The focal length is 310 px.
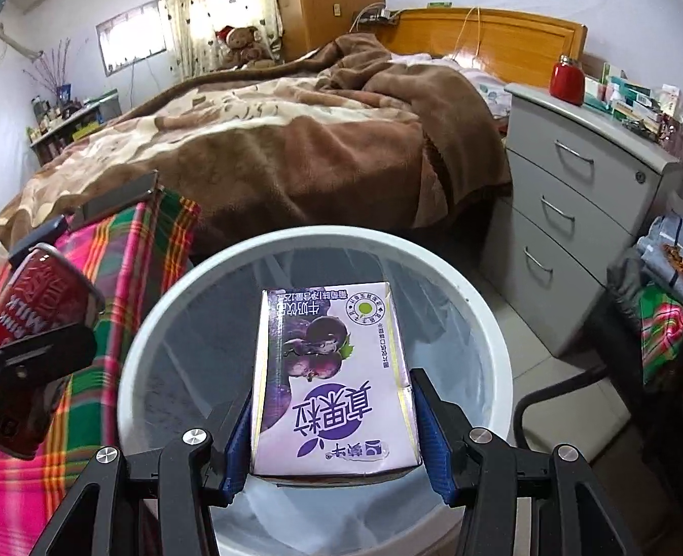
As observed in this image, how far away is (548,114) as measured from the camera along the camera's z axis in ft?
1.54

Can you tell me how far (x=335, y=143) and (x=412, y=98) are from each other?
0.23 m

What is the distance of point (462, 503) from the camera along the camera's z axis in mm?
59

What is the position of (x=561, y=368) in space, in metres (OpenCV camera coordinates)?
(0.581, 0.224, 0.647)

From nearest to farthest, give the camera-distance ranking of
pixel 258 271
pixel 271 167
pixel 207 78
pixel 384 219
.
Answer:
1. pixel 258 271
2. pixel 271 167
3. pixel 384 219
4. pixel 207 78

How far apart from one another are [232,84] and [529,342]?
5.120 feet

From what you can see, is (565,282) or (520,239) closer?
(565,282)

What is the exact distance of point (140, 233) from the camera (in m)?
0.31

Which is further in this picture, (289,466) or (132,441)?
(132,441)

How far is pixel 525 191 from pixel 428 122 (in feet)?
0.90

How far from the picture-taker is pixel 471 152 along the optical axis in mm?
607

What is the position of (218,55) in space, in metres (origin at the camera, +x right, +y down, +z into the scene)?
(-0.944, -1.789, 1.877)

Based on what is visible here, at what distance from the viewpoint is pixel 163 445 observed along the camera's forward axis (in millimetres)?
154

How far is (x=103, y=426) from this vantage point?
144 mm

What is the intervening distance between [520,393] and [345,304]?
0.71m

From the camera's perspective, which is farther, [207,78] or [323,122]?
[207,78]

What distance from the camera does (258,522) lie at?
6.58 inches

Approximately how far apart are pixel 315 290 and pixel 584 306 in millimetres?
698

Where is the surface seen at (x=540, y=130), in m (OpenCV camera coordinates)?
(0.418, -0.317, 0.506)

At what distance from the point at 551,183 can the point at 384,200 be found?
0.38 metres

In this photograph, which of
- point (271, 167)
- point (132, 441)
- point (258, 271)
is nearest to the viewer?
point (132, 441)

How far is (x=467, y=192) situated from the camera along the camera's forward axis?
0.66 meters

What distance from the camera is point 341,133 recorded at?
0.61m
